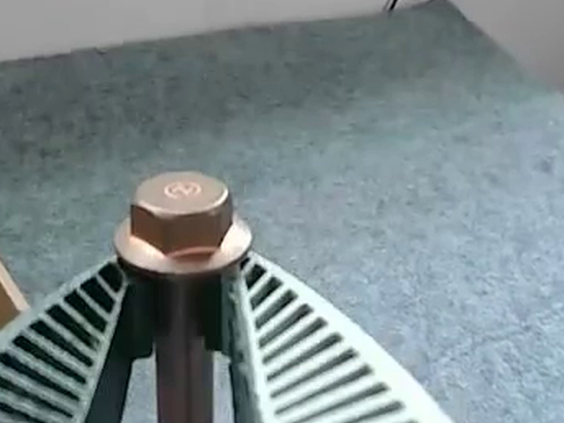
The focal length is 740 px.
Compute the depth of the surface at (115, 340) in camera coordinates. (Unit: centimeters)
Approx. 10.4 cm
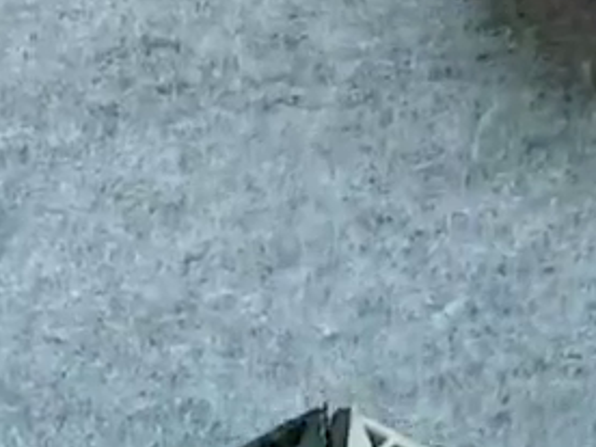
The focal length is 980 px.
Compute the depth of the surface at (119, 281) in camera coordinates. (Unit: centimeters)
Approx. 17.6 cm
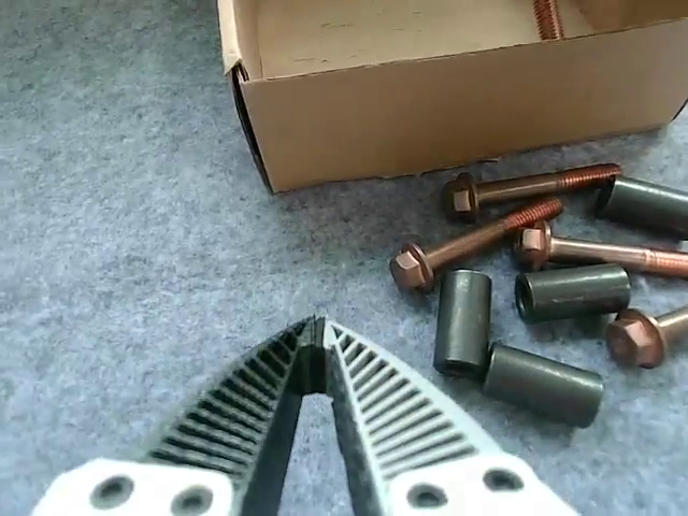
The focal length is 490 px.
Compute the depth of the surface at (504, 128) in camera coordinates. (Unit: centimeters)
Approx. 18.4 cm
